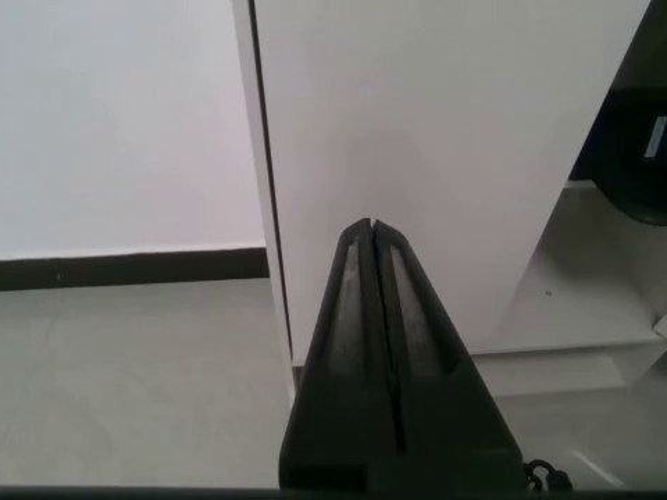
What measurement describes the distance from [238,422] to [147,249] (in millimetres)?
305

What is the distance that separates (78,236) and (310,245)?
0.479 m

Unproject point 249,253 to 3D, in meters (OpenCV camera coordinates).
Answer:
(-0.137, 0.006, 0.732)

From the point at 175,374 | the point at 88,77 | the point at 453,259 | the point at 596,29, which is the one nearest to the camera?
the point at 596,29

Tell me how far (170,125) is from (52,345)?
1.299 ft

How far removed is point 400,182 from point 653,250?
1.478 feet

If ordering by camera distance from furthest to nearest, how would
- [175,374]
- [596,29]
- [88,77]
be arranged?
1. [175,374]
2. [88,77]
3. [596,29]

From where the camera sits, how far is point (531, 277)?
62.3 cm

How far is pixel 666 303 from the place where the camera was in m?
0.574

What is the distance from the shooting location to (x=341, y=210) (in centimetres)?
36.4

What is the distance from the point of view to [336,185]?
0.347m

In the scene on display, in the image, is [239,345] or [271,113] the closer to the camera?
[271,113]

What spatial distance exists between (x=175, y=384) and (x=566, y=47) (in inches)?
24.40

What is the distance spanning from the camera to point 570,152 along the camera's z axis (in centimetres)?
34.6

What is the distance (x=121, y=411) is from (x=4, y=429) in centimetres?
15.6

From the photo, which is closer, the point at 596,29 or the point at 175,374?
the point at 596,29

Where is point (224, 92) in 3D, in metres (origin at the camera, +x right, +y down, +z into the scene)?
(-0.135, -0.194, 0.556)

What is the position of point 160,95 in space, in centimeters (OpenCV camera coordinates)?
(-21.3, -19.1, 55.4)

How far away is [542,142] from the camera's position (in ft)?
1.105

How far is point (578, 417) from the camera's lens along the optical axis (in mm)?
647

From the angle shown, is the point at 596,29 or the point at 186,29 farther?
the point at 186,29

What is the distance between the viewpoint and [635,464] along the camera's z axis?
60.5 centimetres

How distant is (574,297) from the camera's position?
60.7 centimetres
